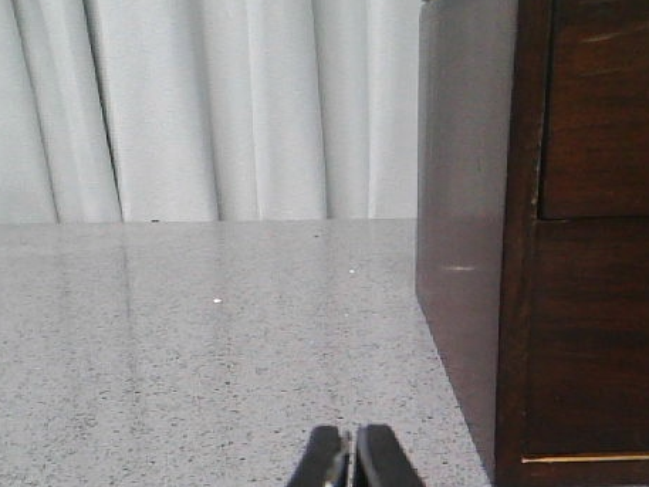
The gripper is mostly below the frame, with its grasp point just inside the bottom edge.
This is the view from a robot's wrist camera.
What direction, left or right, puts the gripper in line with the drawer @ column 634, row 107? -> It's right for the drawer @ column 634, row 107.
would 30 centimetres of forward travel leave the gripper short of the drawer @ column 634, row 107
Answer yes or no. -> No.
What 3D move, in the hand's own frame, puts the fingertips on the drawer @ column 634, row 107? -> The gripper should go 10.3 centimetres right, 4.0 centimetres up and 15.7 centimetres forward.
